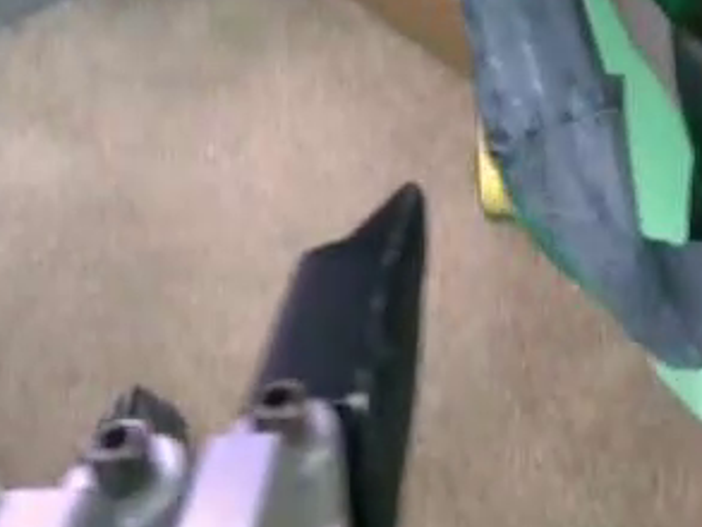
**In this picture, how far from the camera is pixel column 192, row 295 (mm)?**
560 millimeters

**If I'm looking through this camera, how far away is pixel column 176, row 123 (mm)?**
646 millimeters

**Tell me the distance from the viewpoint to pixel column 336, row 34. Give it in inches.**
27.3 inches

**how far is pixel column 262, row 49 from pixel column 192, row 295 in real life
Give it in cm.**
20.4 centimeters

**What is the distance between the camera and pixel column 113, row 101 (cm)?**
65.8 centimeters

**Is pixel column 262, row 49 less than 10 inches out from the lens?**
nope

